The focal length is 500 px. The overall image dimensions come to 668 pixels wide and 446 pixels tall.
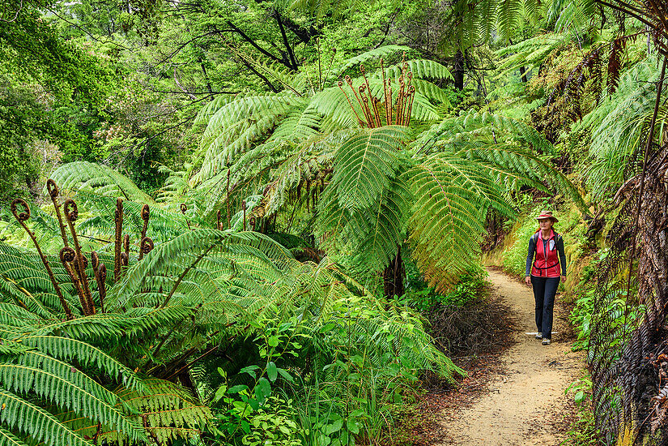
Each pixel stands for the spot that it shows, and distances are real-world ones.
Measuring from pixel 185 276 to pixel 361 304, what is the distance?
5.13ft

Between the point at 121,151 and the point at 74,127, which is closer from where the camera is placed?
the point at 74,127

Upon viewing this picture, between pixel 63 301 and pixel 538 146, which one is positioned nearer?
pixel 63 301

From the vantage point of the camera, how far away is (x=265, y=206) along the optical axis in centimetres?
417

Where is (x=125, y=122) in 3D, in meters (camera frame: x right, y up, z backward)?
(-5.25, 2.55, -13.25)

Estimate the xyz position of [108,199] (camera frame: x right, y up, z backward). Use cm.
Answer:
(-120, 13, -279)

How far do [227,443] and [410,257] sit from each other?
207cm

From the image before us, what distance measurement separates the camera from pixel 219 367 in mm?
2638

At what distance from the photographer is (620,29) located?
2.34 metres

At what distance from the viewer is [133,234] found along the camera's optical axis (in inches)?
127

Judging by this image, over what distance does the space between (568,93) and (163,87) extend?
11157 mm

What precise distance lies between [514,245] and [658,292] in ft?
28.2

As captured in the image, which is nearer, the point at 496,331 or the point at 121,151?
the point at 496,331

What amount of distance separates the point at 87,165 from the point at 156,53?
10554 millimetres

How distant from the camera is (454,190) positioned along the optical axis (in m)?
3.38

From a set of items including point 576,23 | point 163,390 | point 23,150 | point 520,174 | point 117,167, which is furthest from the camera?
point 117,167

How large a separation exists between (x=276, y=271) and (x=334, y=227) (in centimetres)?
109

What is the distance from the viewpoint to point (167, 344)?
2176 mm

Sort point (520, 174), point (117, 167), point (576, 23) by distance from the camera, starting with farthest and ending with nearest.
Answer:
point (117, 167) → point (520, 174) → point (576, 23)

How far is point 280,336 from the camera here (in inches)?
109

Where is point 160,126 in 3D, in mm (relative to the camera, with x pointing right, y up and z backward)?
(-4115, 2310, -12407)

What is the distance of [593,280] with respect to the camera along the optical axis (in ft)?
10.1

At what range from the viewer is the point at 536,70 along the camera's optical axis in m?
10.5
